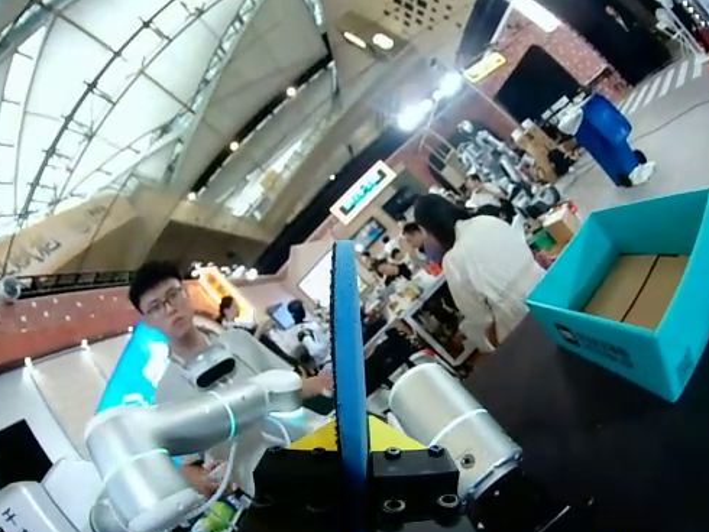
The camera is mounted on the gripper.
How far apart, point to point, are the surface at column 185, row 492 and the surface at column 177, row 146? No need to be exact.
5.5m.
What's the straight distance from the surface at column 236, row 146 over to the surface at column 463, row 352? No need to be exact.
5.5m.
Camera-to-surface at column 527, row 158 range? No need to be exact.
4.0m.
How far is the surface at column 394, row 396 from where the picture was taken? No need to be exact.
0.4m.
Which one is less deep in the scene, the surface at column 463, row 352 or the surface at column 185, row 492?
The surface at column 185, row 492.
